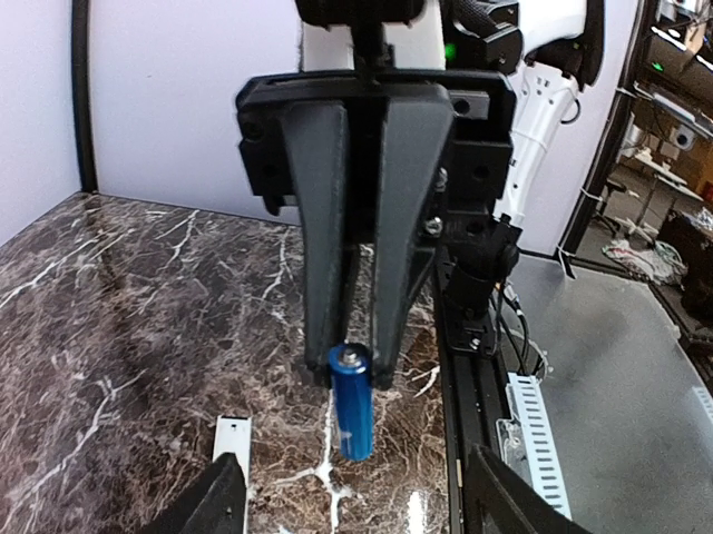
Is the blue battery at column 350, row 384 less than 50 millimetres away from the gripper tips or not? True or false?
True.
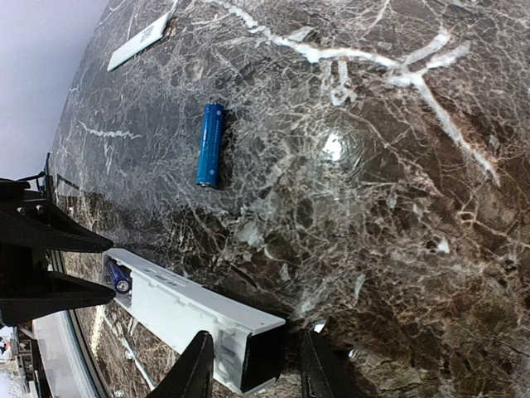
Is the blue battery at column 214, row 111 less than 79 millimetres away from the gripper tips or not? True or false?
False.
